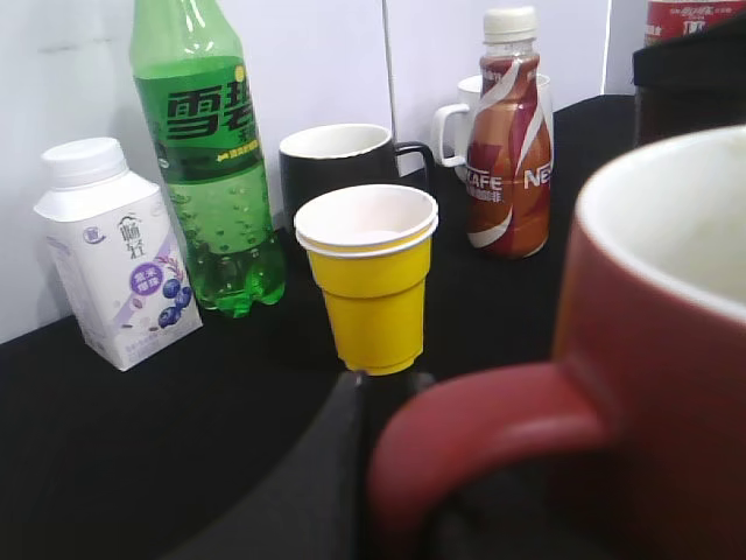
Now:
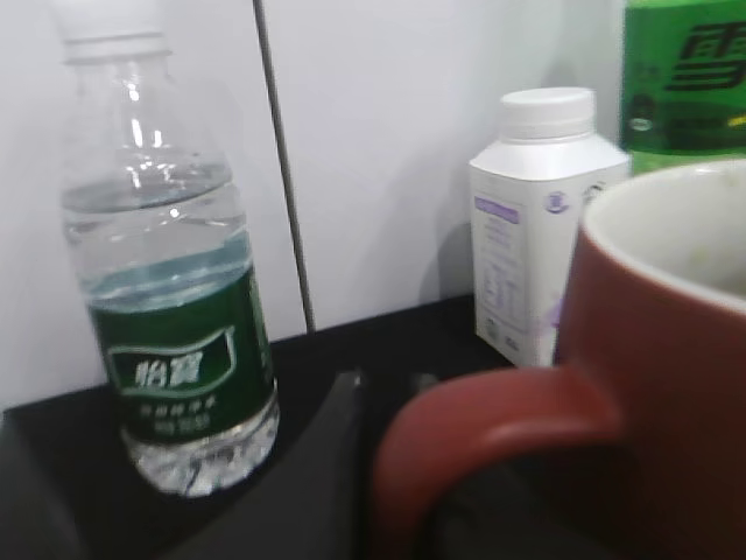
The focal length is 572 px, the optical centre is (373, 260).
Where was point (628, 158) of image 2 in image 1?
[160, 188]
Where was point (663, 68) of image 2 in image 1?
[161, 123]
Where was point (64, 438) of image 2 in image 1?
out of view
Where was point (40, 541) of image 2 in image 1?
out of view
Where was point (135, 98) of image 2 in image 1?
out of view
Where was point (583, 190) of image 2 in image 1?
[117, 222]
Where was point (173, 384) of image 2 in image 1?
out of view
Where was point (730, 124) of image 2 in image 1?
[218, 159]
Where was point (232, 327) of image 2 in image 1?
out of view
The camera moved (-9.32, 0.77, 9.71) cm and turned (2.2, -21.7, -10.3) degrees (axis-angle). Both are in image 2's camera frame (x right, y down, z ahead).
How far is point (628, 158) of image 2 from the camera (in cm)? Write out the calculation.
Same point in image 1: (160, 188)
Lens distortion: small
Corrected for the turn = (160, 188) rotated by (-2.2, 21.7, 10.3) degrees = (398, 198)
Disparity in x = 398 − 628 = -230 px
Pixels from centre = 398 − 373 = 25 px
Depth = (focal length × move right − pixels from centre × move ahead) / disparity = (572 × (-9.32) − 25 × 9.71) / (-230) = (-5331.04 − 242.75) / (-230) = -5573.79 / (-230) = 24.2 cm
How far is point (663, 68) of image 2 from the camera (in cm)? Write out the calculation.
Same point in image 1: (161, 123)
Lens distortion: small
Corrected for the turn = (161, 123) rotated by (-2.2, 21.7, 10.3) degrees = (410, 138)
Disparity in x = 410 − 663 = -253 px
Pixels from centre = 410 − 373 = 37 px
Depth = (focal length × move right − pixels from centre × move ahead) / disparity = (572 × (-9.32) − 37 × 9.71) / (-253) = (-5331.04 − 359.27) / (-253) = -5690.31 / (-253) = 22.5 cm
